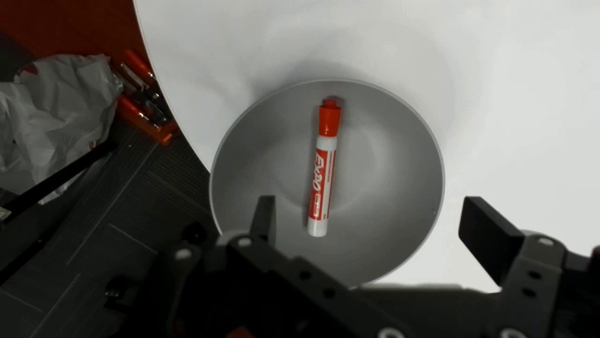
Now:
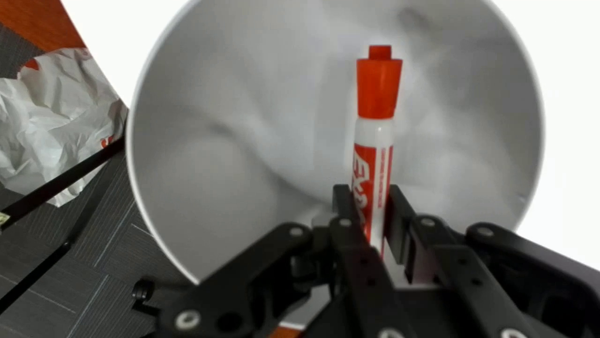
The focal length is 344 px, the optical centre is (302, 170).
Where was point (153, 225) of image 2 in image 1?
[218, 218]
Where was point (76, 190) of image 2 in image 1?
[60, 189]
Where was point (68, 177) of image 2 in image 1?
[61, 176]
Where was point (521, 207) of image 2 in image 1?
[433, 216]
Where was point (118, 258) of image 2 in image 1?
[92, 257]
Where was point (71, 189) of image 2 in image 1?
[58, 188]
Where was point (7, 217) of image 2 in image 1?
[9, 212]
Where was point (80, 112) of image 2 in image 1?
[75, 117]
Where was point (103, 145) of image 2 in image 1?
[90, 148]
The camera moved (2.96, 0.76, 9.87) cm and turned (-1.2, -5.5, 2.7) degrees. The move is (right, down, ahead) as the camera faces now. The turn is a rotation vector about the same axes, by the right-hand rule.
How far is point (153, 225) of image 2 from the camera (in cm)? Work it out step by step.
Match in image 1: (218, 218)
Lens distortion: small
Without the rotation = (218, 218) rotated by (1.2, 5.5, -2.7) degrees = (255, 213)
Shift in x = 255 - 153 = 102 px
Pixels from centre = 255 - 302 = -47 px
Depth = (focal length · move right - pixels from centre · move ahead) / shift = (344 · 2.96 - (-47) · 9.87) / 102 = (1018.24 - (-463.89)) / 102 = 1482.13 / 102 = 14.5 cm
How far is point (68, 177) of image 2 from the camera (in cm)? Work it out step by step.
Match in image 1: (61, 176)
Lens distortion: small
Without the rotation = (61, 176) rotated by (1.2, 5.5, -2.7) degrees = (108, 179)
Shift in x = 108 - 68 = 40 px
Pixels from centre = 108 - 302 = -194 px
Depth = (focal length · move right - pixels from centre · move ahead) / shift = (344 · 2.96 - (-194) · 9.87) / 40 = (1018.24 - (-1914.78)) / 40 = 2933.02 / 40 = 73.3 cm
